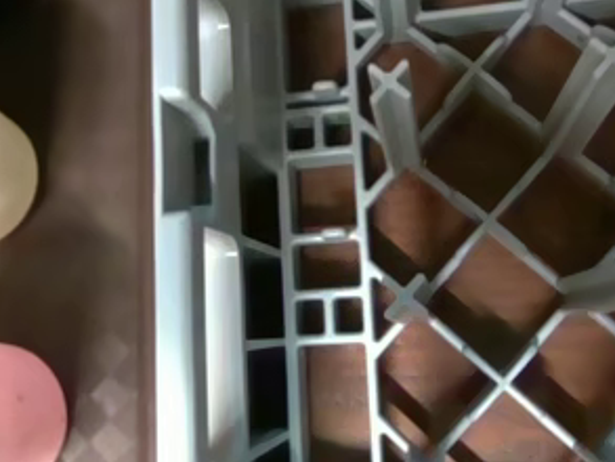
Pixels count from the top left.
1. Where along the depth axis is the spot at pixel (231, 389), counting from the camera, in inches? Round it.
About 7 in
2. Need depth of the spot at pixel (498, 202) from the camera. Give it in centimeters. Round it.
About 25 cm
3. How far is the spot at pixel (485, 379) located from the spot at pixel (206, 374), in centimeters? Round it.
About 12 cm
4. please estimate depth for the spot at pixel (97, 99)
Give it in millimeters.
About 286 mm
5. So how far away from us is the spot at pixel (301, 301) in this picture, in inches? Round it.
About 10 in
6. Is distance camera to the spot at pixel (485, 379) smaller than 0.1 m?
No
